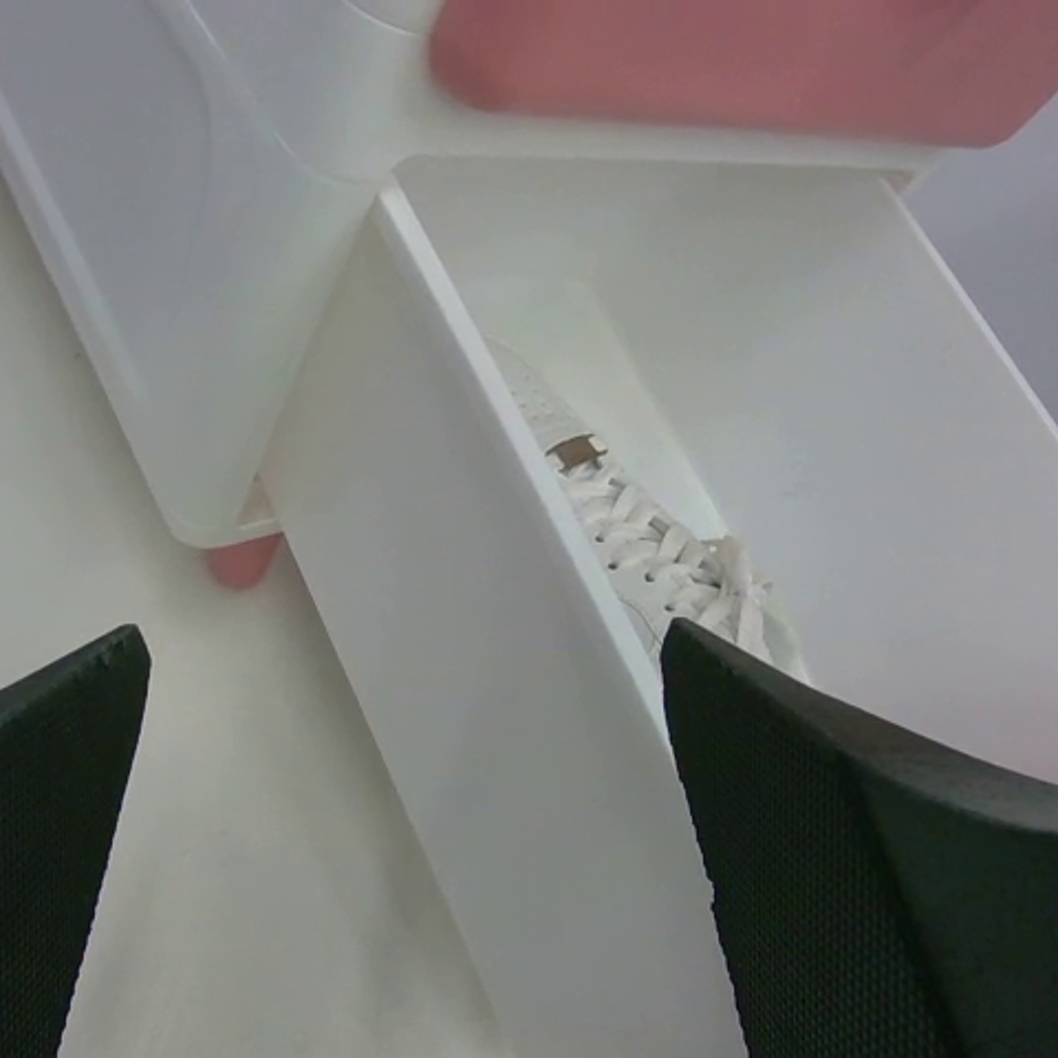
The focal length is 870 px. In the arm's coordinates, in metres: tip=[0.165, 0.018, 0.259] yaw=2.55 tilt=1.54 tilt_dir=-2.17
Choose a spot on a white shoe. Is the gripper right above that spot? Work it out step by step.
White shoe: pixel (671, 574)
Where the gripper would land: (153, 946)
Error right in the image ≈ 0.137 m
Error up in the image ≈ 0.101 m
Image right, in the arm's axes = (cos(yaw), sin(yaw)) = (cos(2.55), sin(2.55)) = (-0.830, 0.558)
Image up, in the arm's axes = (-sin(yaw), cos(yaw)) = (-0.558, -0.830)
Move = error right * image right + error up * image up = 0.137 * (-0.830, 0.558) + 0.101 * (-0.558, -0.830) = (-0.170, -0.007) m
New position = tip + move = (0.165, 0.018) + (-0.170, -0.007) = (-0.005, 0.011) m
Length of the move = sqrt((-0.170)^2 + (-0.007)^2) = 0.170 m
Lined up (within 0.02 m)? 0.170 >= 0.02, so no
